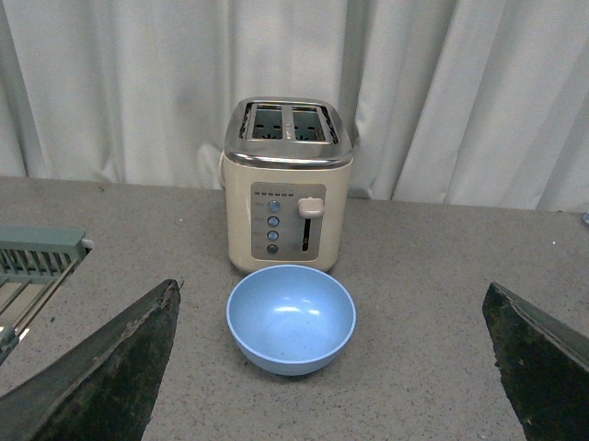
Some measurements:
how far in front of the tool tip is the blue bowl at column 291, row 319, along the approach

24.6 centimeters

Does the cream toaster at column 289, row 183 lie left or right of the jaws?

Left

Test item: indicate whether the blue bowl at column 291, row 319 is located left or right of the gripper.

Left

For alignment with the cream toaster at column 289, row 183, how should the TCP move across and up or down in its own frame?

1.5 centimeters left / 9.6 centimeters down

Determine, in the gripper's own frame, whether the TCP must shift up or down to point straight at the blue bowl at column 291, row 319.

Down

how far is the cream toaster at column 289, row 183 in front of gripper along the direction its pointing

29.8 centimeters

